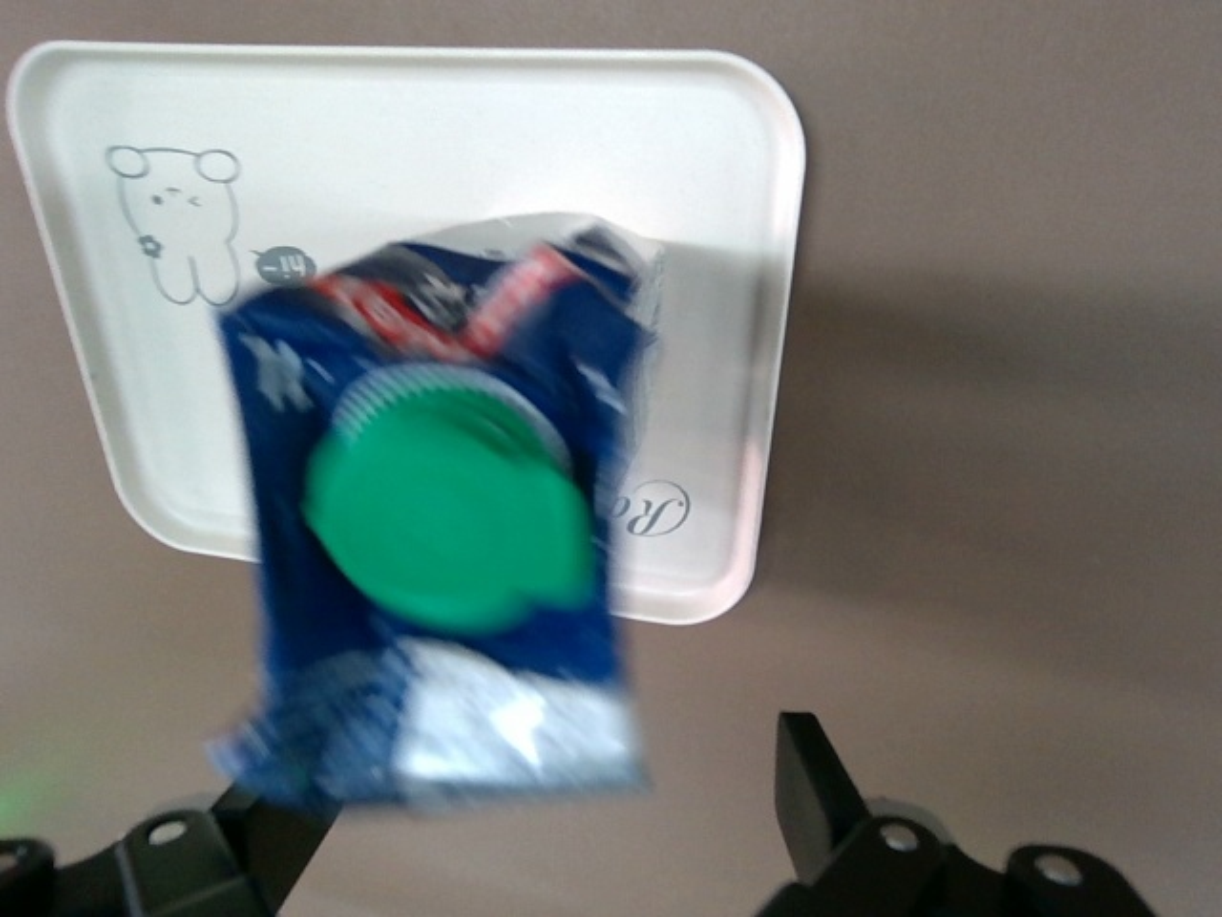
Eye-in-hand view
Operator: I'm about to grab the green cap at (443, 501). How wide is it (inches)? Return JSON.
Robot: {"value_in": 1.6}
